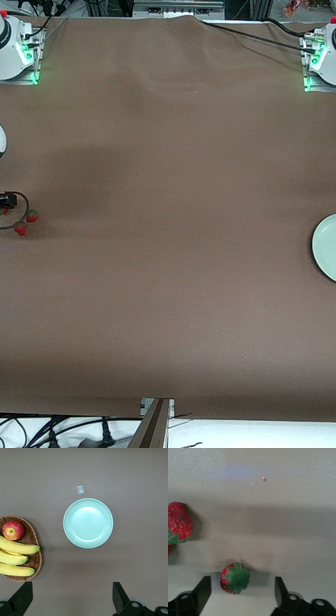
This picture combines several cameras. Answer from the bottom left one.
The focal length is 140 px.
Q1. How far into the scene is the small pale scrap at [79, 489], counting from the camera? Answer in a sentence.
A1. The camera depth at the small pale scrap at [79, 489] is 21.5 inches.

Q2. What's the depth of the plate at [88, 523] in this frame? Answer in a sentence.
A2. From the viewpoint of this photo, the plate at [88, 523] is 21.9 inches away.

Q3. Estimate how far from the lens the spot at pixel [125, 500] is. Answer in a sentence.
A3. The camera is separated from the spot at pixel [125, 500] by 21.6 inches.

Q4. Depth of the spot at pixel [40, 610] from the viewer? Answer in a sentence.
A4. The range from the camera to the spot at pixel [40, 610] is 24.1 inches.

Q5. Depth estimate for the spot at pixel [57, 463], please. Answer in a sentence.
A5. The spot at pixel [57, 463] has a depth from the camera of 21.1 inches.

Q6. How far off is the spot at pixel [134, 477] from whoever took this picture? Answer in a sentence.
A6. In camera coordinates, the spot at pixel [134, 477] has a depth of 21.1 inches.

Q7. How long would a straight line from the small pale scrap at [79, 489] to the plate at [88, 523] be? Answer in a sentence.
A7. From the small pale scrap at [79, 489] to the plate at [88, 523] it is 5.4 inches.

